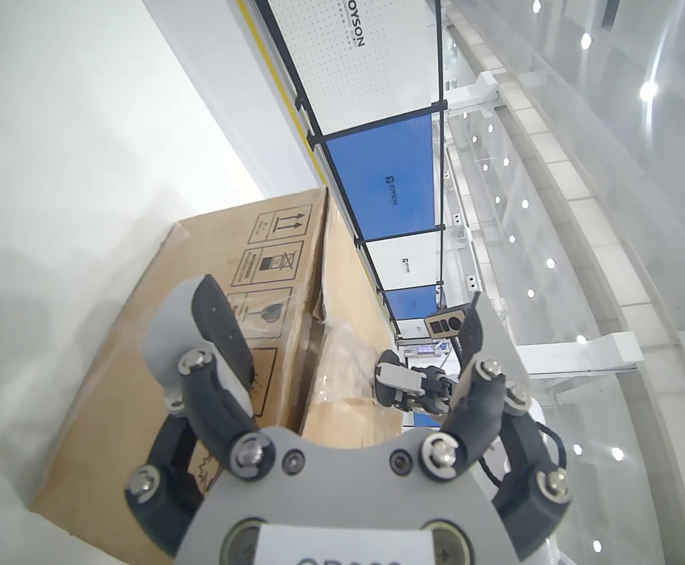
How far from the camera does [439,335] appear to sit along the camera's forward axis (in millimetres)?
346

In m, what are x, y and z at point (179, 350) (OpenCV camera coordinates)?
(-0.054, 0.022, 0.079)

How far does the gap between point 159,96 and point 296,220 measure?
21.5 centimetres

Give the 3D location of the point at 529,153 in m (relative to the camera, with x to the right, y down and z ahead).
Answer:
(4.131, -2.945, 5.612)

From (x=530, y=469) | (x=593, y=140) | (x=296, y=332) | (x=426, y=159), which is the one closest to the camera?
(x=530, y=469)

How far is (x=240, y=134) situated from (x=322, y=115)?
0.99 m

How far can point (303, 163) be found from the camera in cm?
201.6

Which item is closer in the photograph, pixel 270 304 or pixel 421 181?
pixel 270 304

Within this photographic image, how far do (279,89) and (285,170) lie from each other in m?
0.58

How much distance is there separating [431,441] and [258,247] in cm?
15.9

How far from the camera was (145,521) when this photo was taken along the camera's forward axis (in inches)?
2.16

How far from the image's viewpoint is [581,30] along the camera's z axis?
377.8cm

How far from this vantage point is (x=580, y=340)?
184.67 inches

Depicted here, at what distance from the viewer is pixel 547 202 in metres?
5.26

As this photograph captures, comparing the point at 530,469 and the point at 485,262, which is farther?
the point at 485,262

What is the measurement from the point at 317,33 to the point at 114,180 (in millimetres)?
2063

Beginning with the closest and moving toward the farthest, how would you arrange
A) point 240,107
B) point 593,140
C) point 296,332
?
1. point 296,332
2. point 240,107
3. point 593,140

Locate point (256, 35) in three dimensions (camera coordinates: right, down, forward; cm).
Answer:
(-57.1, -154.6, 150.2)

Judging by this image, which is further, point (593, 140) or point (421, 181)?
point (593, 140)

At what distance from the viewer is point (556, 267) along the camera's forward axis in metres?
5.23

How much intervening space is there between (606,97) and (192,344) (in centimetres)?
657.1

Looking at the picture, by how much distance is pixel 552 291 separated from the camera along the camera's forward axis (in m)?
5.34

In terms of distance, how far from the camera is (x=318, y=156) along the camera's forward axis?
2288 mm
